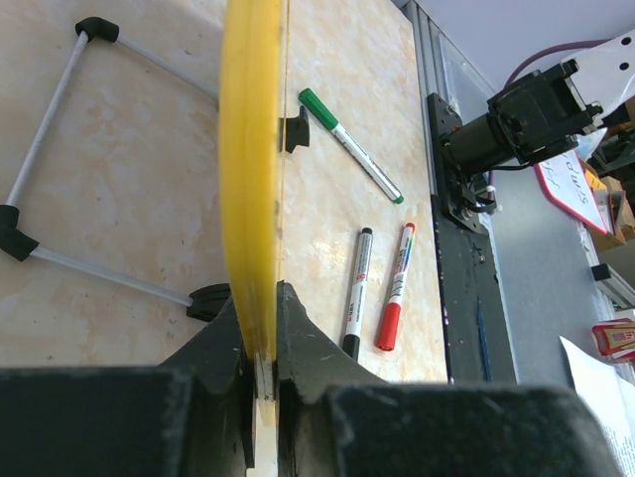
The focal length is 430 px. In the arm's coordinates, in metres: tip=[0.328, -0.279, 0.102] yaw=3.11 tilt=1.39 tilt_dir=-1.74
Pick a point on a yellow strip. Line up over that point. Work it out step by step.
Yellow strip: at (249, 88)
Going straight down, the gripper lands at: (159, 343)
Gap right in the picture ≈ -0.057 m (as if seen from straight overhead; perspective puts the point's pixel right of the landing spot)
Gap up in the picture ≈ -0.003 m
Picture right, in the arm's axes = (cos(yaw), sin(yaw)) = (cos(3.11), sin(3.11)) = (-1.000, 0.032)
Picture up, in the arm's axes = (-sin(yaw), cos(yaw)) = (-0.032, -1.000)
Move = gap right · picture right + gap up · picture up = -0.057 · (-1.000, 0.032) + (-0.003) · (-0.032, -1.000) = (0.057, 0.001) m
Goal = tip + move = (0.328, -0.279) + (0.057, 0.001) = (0.385, -0.278) m
Distance to move = √(0.057² + 0.001²) = 0.057 m
Lined up before the move (within 0.02 m)? 0.057 ≥ 0.02, so no
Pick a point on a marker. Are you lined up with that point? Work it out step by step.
Marker: at (308, 98)
Going straight down, the gripper lands at: (159, 343)
Gap right in the picture ≈ 0.107 m
Gap up in the picture ≈ 0.224 m
Picture right, in the arm's axes = (cos(yaw), sin(yaw)) = (cos(3.11), sin(3.11)) = (-1.000, 0.032)
Picture up, in the arm's axes = (-sin(yaw), cos(yaw)) = (-0.032, -1.000)
Move = gap right · picture right + gap up · picture up = 0.107 · (-1.000, 0.032) + 0.224 · (-0.032, -1.000) = (-0.114, -0.221) m
Goal = tip + move = (0.328, -0.279) + (-0.114, -0.221) = (0.214, -0.500) m
Distance to move = √((-0.114)² + (-0.221)²) = 0.249 m
Lined up (within 0.02 m)? 0.249 ≥ 0.02, so no
